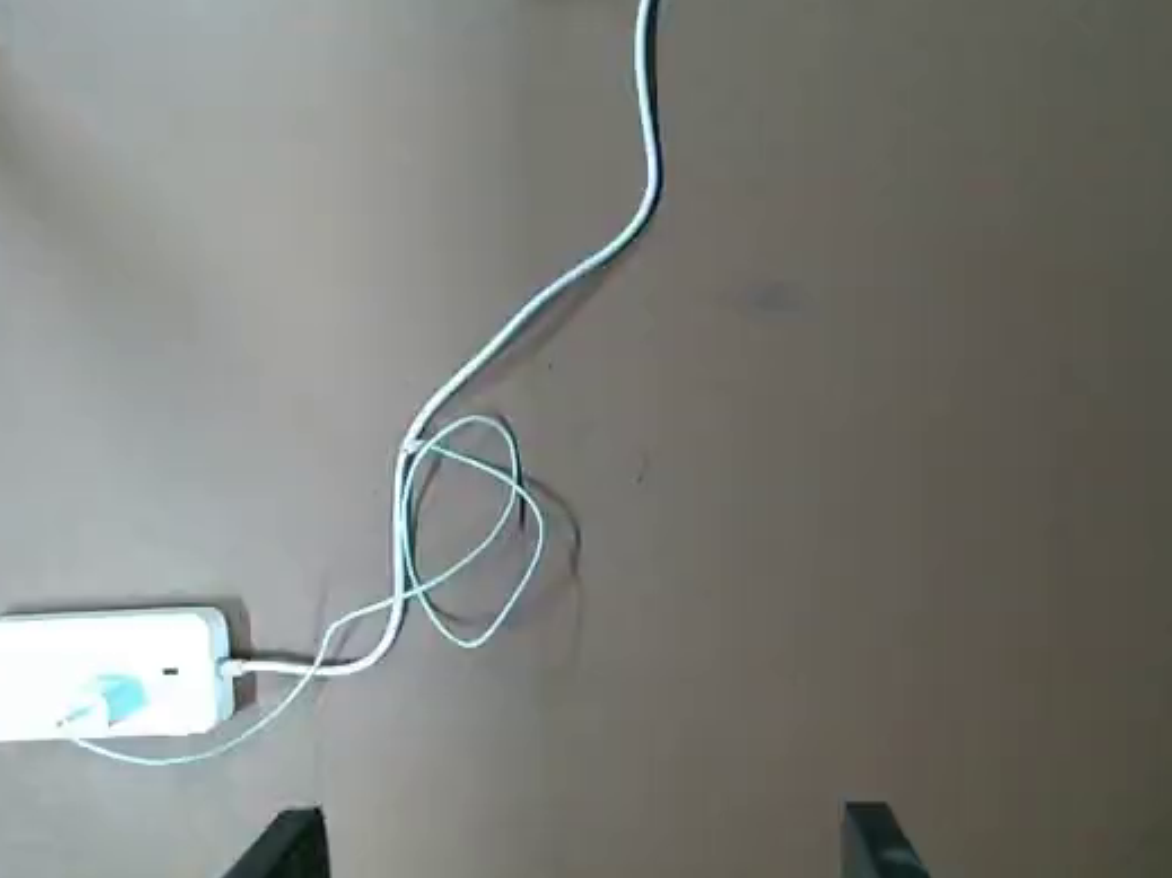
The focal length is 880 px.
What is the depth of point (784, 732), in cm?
64.0
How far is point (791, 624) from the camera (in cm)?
63.2
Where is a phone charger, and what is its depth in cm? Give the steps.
Pixel: (134, 671)
Endpoints: (95, 613), (101, 737)
Span in pixels = sqrt((101 - 95)**2 + (737 - 613)**2) = 124 px
True span ~ 8.9 cm
Distance = focal length * true span / span in pixels = 880 * 8.9 / 124 = 63.2 cm
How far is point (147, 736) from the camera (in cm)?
65.4
